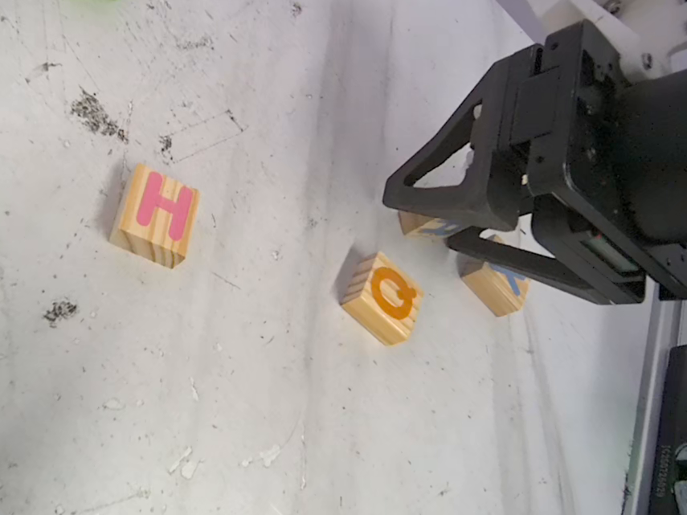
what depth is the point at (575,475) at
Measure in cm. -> Somewhere near 33.5 cm.
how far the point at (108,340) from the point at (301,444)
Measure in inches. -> They're about 3.6 in apart.
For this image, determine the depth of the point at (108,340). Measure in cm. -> I'd estimate 18.8 cm.
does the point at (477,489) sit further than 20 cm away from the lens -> Yes.
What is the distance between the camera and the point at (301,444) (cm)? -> Maybe 22.9 cm.
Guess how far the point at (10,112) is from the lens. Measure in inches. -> The point at (10,112) sits about 7.4 in away.
